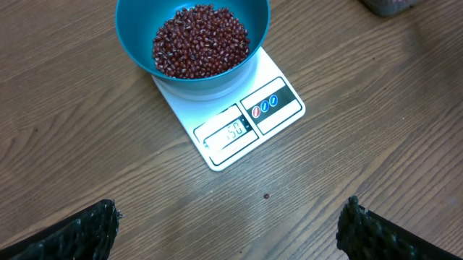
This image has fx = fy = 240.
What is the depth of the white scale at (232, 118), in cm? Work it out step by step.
Physical size ≈ 15.1 cm
Edges: (183, 126), (276, 66)
Size in the image = sqrt((276 - 183)^2 + (126 - 66)^2) = 111 px
Distance from the camera = focal length * physical size / size in the image = 240 * 15.1 / 111 = 32.6 cm
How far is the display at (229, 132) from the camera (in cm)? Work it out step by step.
Physical size ≈ 5.2 cm
Edges: (208, 146), (243, 125)
Size in the image = sqrt((243 - 208)^2 + (146 - 125)^2) = 41 px
Distance from the camera = focal length * physical size / size in the image = 240 * 5.2 / 41 = 30.4 cm
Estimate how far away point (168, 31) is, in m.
0.305
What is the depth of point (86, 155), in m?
0.313
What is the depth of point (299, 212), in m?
0.296
